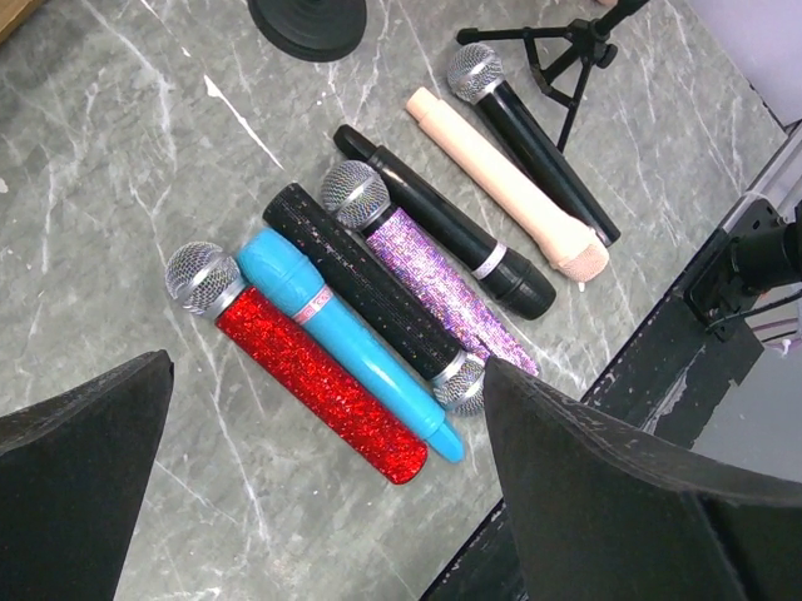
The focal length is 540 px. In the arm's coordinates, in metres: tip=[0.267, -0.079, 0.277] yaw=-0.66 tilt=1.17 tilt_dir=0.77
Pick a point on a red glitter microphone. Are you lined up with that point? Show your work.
Red glitter microphone: pixel (211, 291)
Spot straight below the gripper: (228, 416)
Gap right in the picture ≈ -0.021 m
Gap up in the picture ≈ 0.080 m
Picture right, in the arm's axes = (cos(yaw), sin(yaw)) = (cos(-0.66), sin(-0.66)) = (0.790, -0.613)
Picture up, in the arm's axes = (-sin(yaw), cos(yaw)) = (0.613, 0.790)
Move = gap right × picture right + gap up × picture up = -0.021 × (0.790, -0.613) + 0.080 × (0.613, 0.790) = (0.032, 0.076) m
New position = tip + move = (0.267, -0.079) + (0.032, 0.076) = (0.299, -0.003) m
Distance to move = √(0.032² + 0.076²) = 0.082 m
Lined up (within 0.02 m)? 0.082 ≥ 0.02, so no
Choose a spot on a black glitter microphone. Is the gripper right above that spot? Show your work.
Black glitter microphone: pixel (374, 293)
Spot straight below the gripper: (228, 416)
Gap right in the picture ≈ 0.102 m
Gap up in the picture ≈ 0.094 m
Picture right, in the arm's axes = (cos(yaw), sin(yaw)) = (cos(-0.66), sin(-0.66)) = (0.790, -0.613)
Picture up, in the arm's axes = (-sin(yaw), cos(yaw)) = (0.613, 0.790)
Move = gap right × picture right + gap up × picture up = 0.102 × (0.790, -0.613) + 0.094 × (0.613, 0.790) = (0.138, 0.012) m
New position = tip + move = (0.267, -0.079) + (0.138, 0.012) = (0.405, -0.067) m
Distance to move = √(0.138² + 0.012²) = 0.139 m
Lined up (within 0.02 m)? 0.139 ≥ 0.02, so no
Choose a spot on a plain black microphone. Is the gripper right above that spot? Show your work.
Plain black microphone: pixel (480, 87)
Spot straight below the gripper: (228, 416)
Gap right in the picture ≈ 0.204 m
Gap up in the picture ≈ 0.300 m
Picture right, in the arm's axes = (cos(yaw), sin(yaw)) = (cos(-0.66), sin(-0.66)) = (0.790, -0.613)
Picture up, in the arm's axes = (-sin(yaw), cos(yaw)) = (0.613, 0.790)
Move = gap right × picture right + gap up × picture up = 0.204 × (0.790, -0.613) + 0.300 × (0.613, 0.790) = (0.345, 0.112) m
New position = tip + move = (0.267, -0.079) + (0.345, 0.112) = (0.612, 0.033) m
Distance to move = √(0.345² + 0.112²) = 0.363 m
Lined up (within 0.02 m)? 0.363 ≥ 0.02, so no
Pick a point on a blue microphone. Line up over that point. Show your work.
Blue microphone: pixel (277, 268)
Spot straight below the gripper: (228, 416)
Gap right in the picture ≈ 0.025 m
Gap up in the picture ≈ 0.103 m
Picture right, in the arm's axes = (cos(yaw), sin(yaw)) = (cos(-0.66), sin(-0.66)) = (0.790, -0.613)
Picture up, in the arm's axes = (-sin(yaw), cos(yaw)) = (0.613, 0.790)
Move = gap right × picture right + gap up × picture up = 0.025 × (0.790, -0.613) + 0.103 × (0.613, 0.790) = (0.083, 0.066) m
New position = tip + move = (0.267, -0.079) + (0.083, 0.066) = (0.350, -0.013) m
Distance to move = √(0.083² + 0.066²) = 0.106 m
Lined up before the move (within 0.02 m)? 0.106 ≥ 0.02, so no
